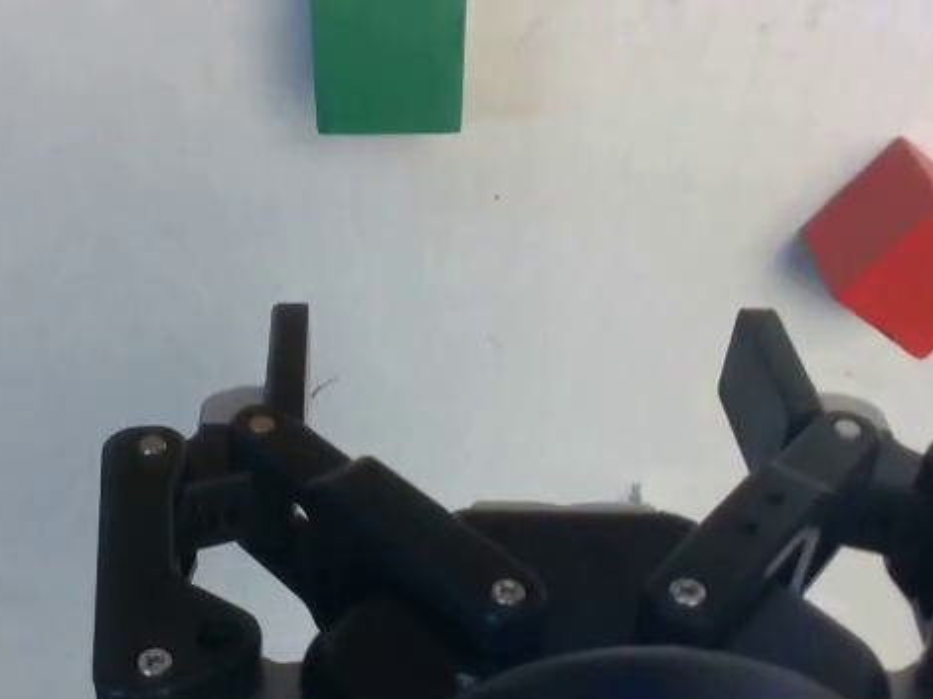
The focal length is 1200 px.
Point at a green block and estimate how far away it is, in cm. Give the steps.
Location: (386, 54)
Edge pixels: (315, 67), (463, 67)
Span in pixels = 463 - 315 = 148 px
Physical span ≈ 4.8 cm
Depth = focal length · physical span / span in pixels = 1200 · 4.8 / 148 = 38.9 cm
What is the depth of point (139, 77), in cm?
44.8
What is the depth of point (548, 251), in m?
0.49
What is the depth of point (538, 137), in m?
0.46
